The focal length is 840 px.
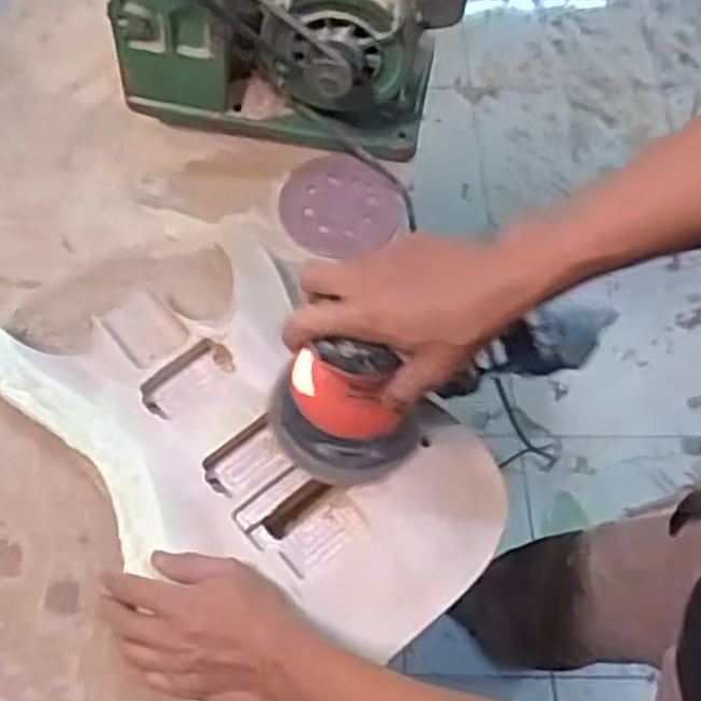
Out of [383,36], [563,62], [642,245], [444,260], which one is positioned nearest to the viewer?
[642,245]

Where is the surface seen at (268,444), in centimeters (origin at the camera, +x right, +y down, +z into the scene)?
(-7.0, 7.8, 69.5)

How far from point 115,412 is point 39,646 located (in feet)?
0.646

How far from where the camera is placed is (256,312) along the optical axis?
2.427 feet

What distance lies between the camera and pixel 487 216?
1806 mm

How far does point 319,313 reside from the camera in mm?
549

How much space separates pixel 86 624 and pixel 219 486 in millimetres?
154

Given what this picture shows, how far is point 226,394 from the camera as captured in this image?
701 mm

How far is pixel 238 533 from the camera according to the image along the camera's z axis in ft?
2.113

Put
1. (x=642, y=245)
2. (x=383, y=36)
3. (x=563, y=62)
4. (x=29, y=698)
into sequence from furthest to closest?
(x=563, y=62) > (x=383, y=36) > (x=29, y=698) > (x=642, y=245)

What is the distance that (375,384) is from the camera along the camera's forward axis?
1.965ft

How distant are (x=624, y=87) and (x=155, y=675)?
176.4 centimetres

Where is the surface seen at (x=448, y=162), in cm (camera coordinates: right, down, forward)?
(19.7, -39.4, 185.0)

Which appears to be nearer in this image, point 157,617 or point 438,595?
point 157,617

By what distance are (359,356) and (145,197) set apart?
377 mm

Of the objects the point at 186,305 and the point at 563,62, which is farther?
the point at 563,62

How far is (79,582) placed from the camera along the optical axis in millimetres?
662

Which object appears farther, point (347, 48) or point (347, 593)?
point (347, 48)

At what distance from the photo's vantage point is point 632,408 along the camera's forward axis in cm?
158.8

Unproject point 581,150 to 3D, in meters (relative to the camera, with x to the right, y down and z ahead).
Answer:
(0.483, -0.424, 1.917)

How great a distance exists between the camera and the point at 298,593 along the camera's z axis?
2.051 feet

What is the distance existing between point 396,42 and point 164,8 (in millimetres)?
209

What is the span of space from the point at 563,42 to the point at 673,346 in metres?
0.758
